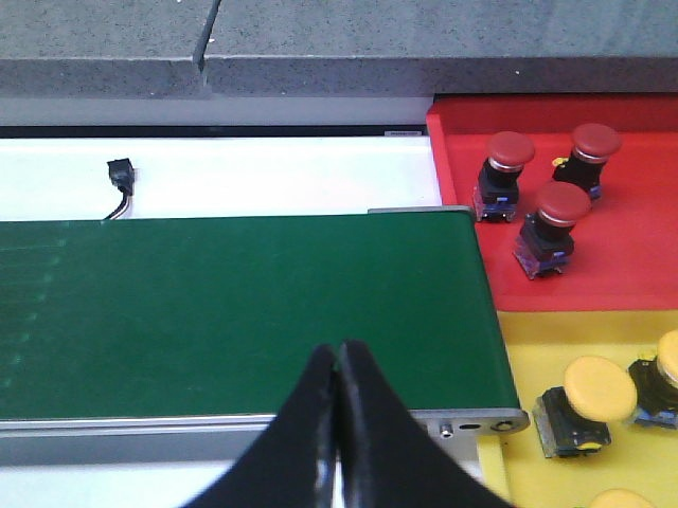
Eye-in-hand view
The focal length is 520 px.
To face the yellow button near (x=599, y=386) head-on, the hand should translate 5.5 inches right and 4.1 inches down.
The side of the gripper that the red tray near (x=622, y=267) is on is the right.
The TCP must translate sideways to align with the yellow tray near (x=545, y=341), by 5.9 inches right.
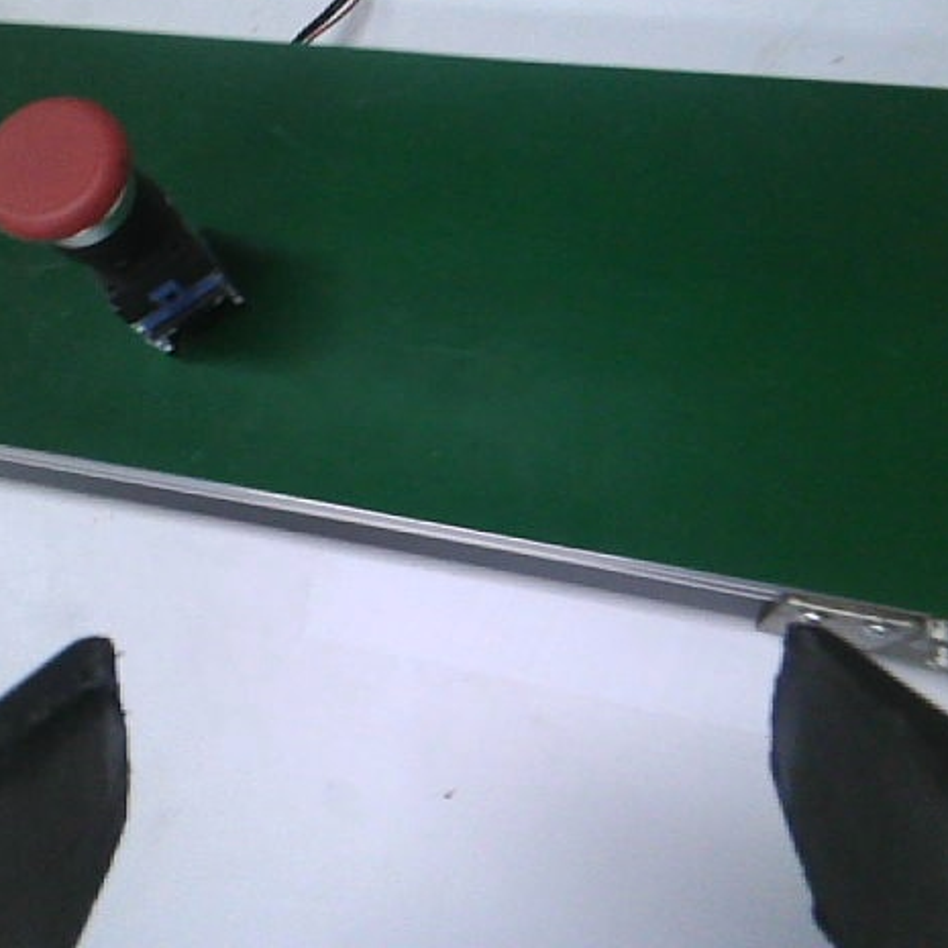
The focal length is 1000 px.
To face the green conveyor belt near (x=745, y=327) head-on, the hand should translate 3.0 inches right and 0.1 inches up.
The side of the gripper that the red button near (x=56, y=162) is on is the left.
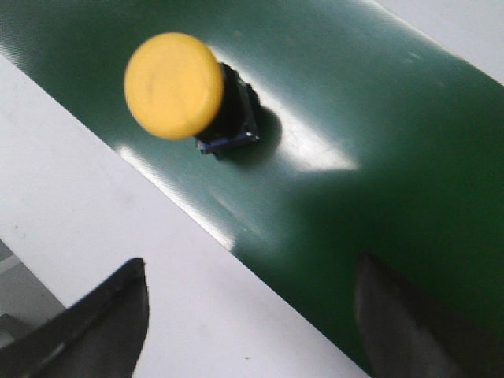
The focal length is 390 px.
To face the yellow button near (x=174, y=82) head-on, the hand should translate 1.2 inches left and 2.2 inches up.
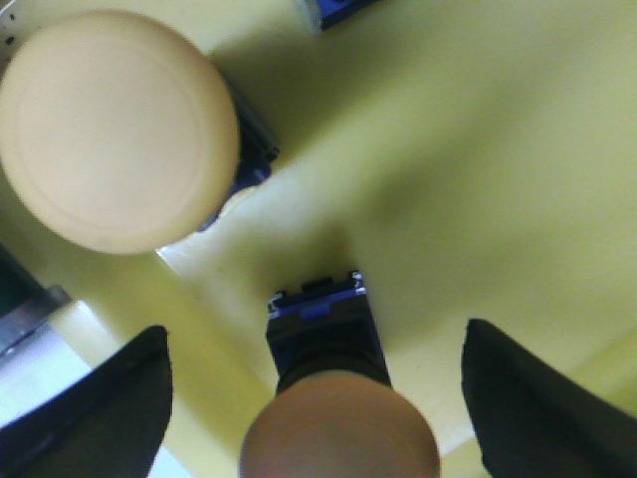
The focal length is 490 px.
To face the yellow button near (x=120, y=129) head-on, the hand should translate 1.4 inches left and 2.3 inches up.
